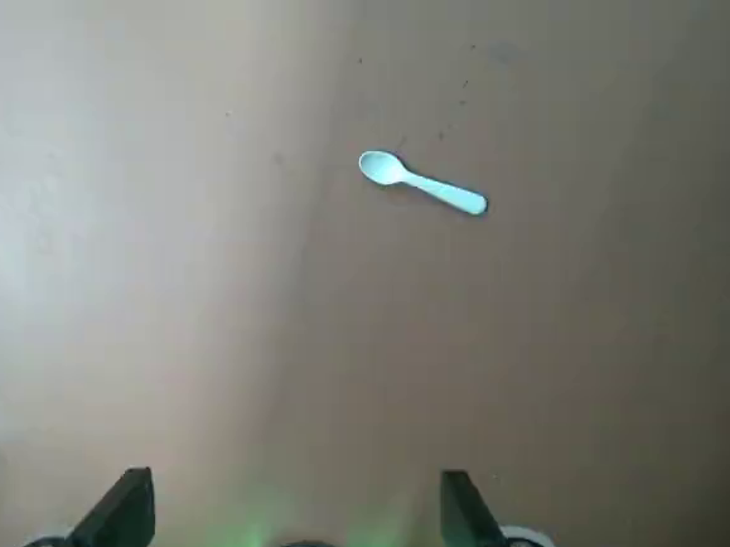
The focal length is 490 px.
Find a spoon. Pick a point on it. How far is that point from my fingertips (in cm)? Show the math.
Where the fingertips would meet: at (301, 475), depth ~ 15.6 cm
Spoon: at (421, 184), depth ~ 56.1 cm
Ahead = object depth - fingertip depth = 56.1 - 15.6 = 40.5 cm
Right of the fingertips ~ 11.6 cm
Down from the fingertips ~ -19.3 cm
Straight-line distance = sqrt(ahead**2 + right**2 + down**2) = sqrt(40.5**2 + 11.6**2 + (-19.3)**2) = 46.3 cm
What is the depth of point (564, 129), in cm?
55.2
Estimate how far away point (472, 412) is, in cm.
64.6
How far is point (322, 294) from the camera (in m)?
0.591
